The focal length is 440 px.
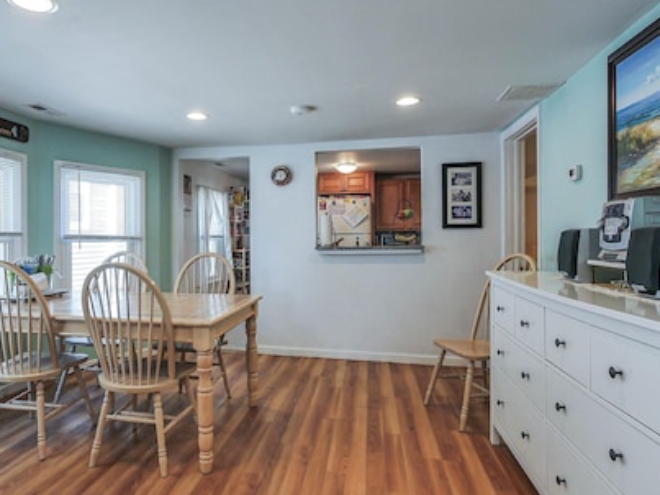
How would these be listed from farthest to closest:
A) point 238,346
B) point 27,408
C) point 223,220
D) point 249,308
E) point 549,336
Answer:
point 223,220
point 238,346
point 249,308
point 27,408
point 549,336

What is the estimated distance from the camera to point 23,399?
2815 mm

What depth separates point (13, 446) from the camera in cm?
223

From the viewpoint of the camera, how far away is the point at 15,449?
2191mm

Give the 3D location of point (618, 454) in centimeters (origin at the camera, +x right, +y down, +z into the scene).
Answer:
(80, 59, 140)

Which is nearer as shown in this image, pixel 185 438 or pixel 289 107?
pixel 185 438

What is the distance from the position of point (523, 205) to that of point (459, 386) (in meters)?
1.60

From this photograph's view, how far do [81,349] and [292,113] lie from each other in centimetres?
265

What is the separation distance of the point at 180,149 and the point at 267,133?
111cm

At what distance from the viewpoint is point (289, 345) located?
4383 mm

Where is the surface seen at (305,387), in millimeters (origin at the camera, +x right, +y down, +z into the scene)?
(-213, 1079, 3432)

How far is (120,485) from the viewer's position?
1.94 meters

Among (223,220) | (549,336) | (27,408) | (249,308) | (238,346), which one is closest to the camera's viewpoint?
(549,336)

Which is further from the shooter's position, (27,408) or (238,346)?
(238,346)

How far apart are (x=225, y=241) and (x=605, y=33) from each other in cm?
457

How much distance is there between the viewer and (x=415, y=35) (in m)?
2.08

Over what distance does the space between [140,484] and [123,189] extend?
2.81 meters

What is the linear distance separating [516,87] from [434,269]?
178cm

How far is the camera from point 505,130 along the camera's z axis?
13.0ft

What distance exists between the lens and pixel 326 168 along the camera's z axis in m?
5.90

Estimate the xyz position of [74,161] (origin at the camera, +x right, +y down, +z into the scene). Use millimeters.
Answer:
(-2170, -731, 3465)

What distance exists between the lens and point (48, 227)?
3.26 m

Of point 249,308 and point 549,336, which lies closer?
point 549,336
